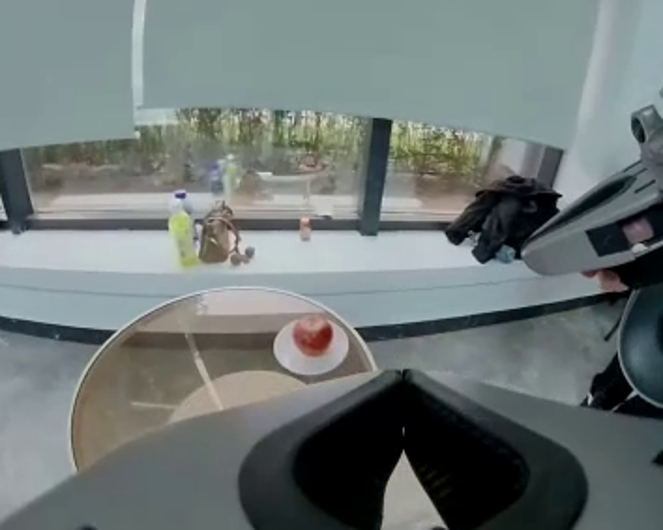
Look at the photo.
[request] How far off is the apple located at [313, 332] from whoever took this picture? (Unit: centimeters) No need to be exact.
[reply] 60 centimeters.
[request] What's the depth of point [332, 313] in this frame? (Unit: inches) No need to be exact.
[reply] 30 inches.
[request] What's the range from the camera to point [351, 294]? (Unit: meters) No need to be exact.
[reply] 1.15 meters.
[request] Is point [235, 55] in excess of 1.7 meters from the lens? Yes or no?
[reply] No.
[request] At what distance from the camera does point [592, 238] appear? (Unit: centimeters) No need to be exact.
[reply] 11 centimeters.
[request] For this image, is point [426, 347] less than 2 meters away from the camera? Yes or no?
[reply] Yes.
